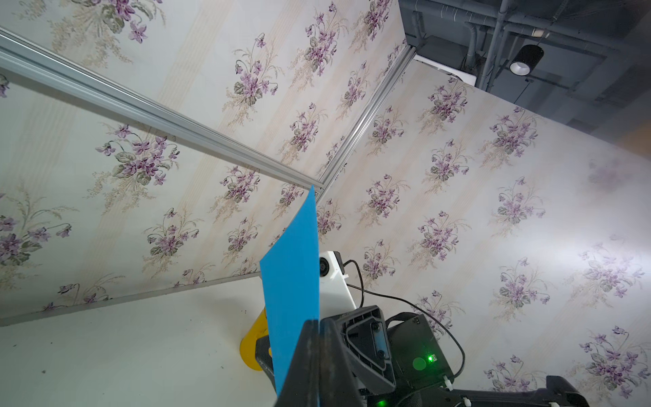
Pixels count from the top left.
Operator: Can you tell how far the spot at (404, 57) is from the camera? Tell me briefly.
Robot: Around 83.5cm.
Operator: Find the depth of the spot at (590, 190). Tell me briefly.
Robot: Its depth is about 61.2cm.
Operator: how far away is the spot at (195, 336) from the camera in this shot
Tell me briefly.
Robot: Its depth is about 52.7cm.
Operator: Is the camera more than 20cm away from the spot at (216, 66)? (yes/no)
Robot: Yes.
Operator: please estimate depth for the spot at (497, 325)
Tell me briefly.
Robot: Looks like 64.6cm.
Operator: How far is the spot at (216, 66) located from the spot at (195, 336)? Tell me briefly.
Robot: Straight line: 54.6cm.
